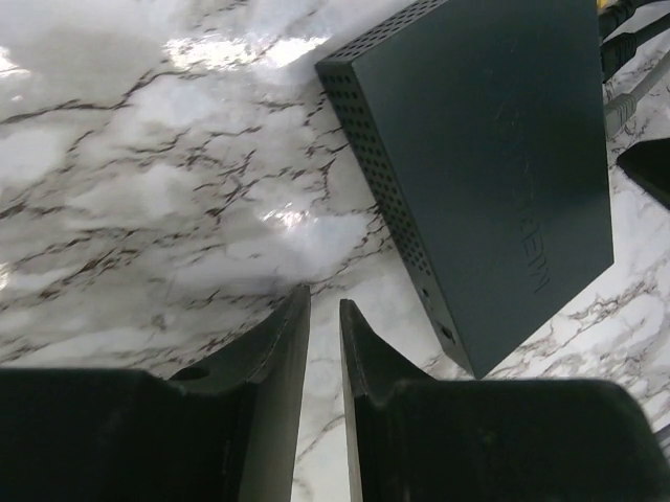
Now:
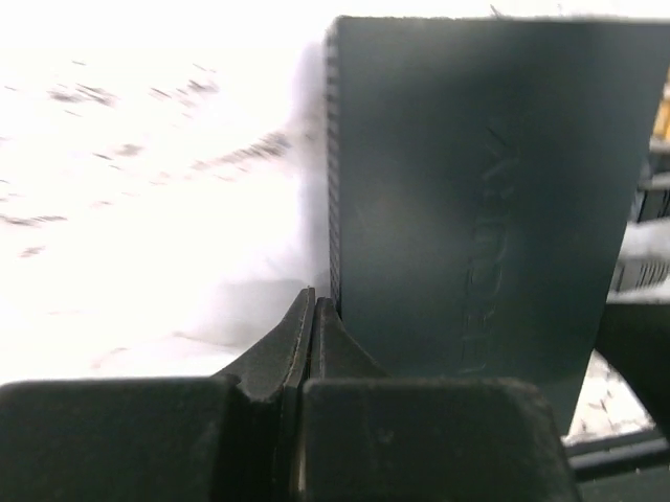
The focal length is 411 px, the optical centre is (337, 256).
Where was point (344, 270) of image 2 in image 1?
moved
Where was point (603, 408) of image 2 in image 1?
out of view
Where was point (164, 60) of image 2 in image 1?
out of view
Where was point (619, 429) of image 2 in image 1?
out of view
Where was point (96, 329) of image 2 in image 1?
out of view
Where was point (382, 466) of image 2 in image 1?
on the gripper
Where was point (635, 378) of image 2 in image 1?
moved
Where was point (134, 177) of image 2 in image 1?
out of view
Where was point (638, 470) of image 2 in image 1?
out of view
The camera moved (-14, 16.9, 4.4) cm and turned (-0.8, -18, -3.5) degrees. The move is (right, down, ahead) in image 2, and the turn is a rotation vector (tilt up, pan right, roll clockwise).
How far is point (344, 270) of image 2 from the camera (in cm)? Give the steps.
Same point in image 1: it moved, so can't triangulate
Depth ≈ 12.7 cm
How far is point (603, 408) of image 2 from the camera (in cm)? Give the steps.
Same point in image 1: out of view, so can't triangulate
Depth ≈ 21.1 cm
